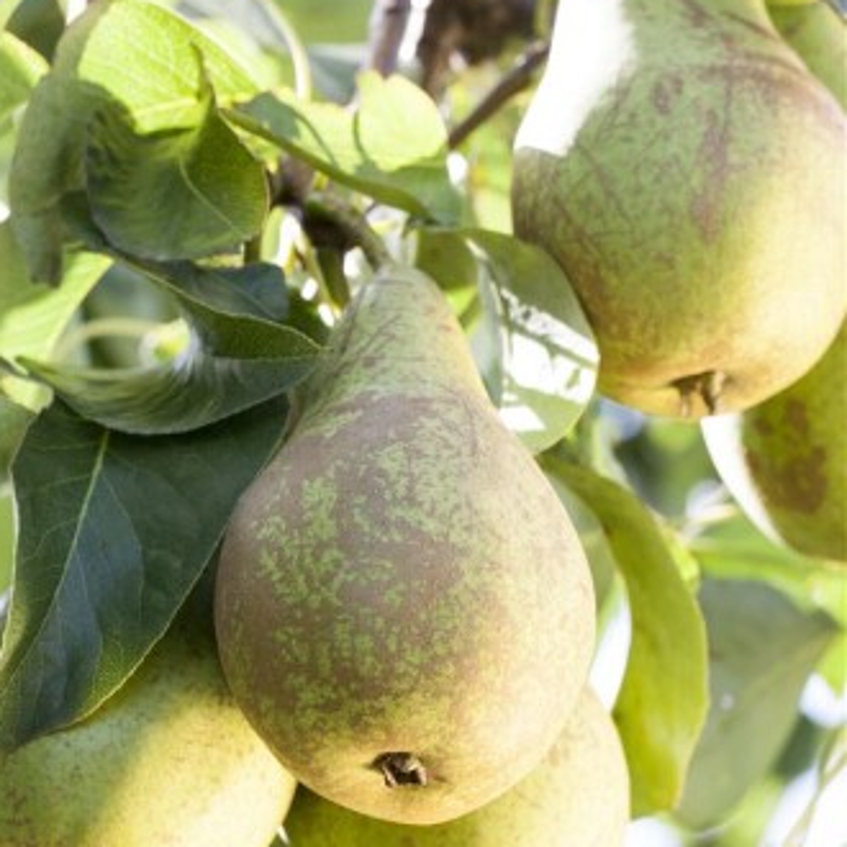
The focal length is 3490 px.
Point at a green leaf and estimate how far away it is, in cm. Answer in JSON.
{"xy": [103, 560], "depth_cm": 62.1}
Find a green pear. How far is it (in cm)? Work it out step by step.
Pixel: (401, 576)
Edge pixels: (391, 268), (417, 822)
Apparent size = √((417 − 391)² + (822 − 268)²) = 555 px
Real size ≈ 9.6 cm
Depth = focal length × real size ÷ apparent size = 3490 × 9.6 ÷ 555 = 60.4 cm
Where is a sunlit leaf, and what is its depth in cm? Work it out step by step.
Pixel: (653, 642)
Edge pixels: (617, 483), (676, 802)
Apparent size = √((676 − 617)² + (802 − 483)²) = 324 px
Real size ≈ 6.9 cm
Depth = focal length × real size ÷ apparent size = 3490 × 6.9 ÷ 324 = 74.3 cm
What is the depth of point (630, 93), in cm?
68.6
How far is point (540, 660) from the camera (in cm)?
60.2
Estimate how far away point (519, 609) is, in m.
0.60
